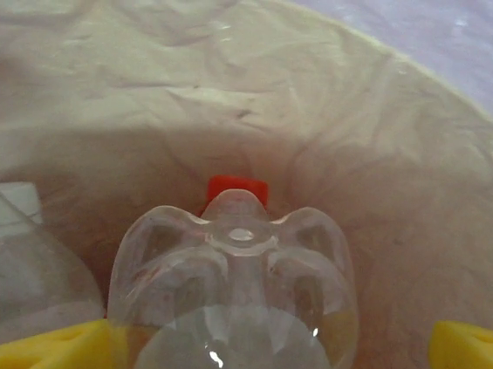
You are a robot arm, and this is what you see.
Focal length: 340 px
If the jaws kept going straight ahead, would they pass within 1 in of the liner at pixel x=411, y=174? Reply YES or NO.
NO
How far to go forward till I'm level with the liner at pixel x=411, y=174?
0.051 m
